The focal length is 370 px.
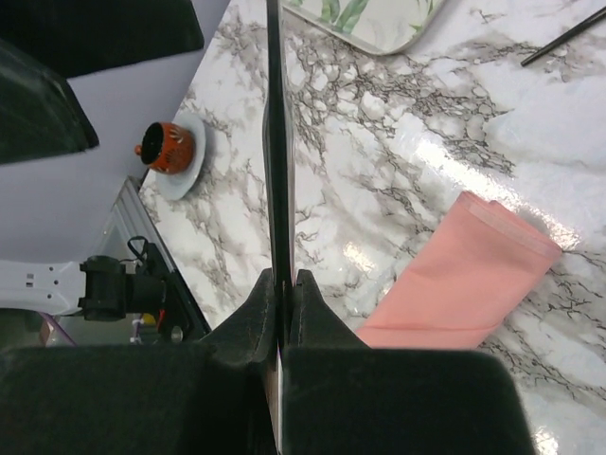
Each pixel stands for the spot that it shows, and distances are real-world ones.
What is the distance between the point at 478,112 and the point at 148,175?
604mm

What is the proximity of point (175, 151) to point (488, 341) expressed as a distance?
489 millimetres

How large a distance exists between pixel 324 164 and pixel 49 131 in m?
0.384

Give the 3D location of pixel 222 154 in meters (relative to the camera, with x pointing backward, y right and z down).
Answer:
(-0.571, -0.128, -0.116)

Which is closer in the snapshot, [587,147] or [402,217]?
[587,147]

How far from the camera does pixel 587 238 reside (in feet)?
0.874

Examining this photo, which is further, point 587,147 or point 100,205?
point 100,205

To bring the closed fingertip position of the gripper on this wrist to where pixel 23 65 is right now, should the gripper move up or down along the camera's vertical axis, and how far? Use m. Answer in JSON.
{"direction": "up", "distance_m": 0.045}

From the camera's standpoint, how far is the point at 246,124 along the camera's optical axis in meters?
0.542

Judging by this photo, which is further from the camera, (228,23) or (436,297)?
(228,23)

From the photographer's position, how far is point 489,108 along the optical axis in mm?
324

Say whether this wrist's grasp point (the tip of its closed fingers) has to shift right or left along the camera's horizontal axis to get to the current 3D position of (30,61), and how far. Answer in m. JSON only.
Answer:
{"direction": "left", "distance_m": 0.038}

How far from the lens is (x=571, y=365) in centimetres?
26.2

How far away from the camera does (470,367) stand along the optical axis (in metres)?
0.033

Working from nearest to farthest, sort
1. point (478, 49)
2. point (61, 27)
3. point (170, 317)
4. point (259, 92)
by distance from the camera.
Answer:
point (61, 27) → point (478, 49) → point (259, 92) → point (170, 317)

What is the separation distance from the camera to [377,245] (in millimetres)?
377

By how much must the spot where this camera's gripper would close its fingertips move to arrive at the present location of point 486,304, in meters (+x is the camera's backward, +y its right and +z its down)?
(-0.137, 0.146, 0.038)

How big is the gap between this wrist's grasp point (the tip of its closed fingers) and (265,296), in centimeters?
3.7

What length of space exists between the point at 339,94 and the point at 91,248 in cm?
68.5

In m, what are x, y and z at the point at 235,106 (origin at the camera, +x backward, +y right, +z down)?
(-0.566, -0.107, -0.187)

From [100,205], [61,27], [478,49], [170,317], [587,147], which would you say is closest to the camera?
[61,27]

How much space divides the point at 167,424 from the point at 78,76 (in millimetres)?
107

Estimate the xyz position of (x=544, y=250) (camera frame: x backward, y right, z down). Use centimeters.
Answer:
(-26.0, 16.9, 1.5)

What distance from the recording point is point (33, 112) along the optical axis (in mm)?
61

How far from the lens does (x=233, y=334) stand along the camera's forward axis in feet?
0.278

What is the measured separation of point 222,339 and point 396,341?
10.82 inches

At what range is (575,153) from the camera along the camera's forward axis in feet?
0.913
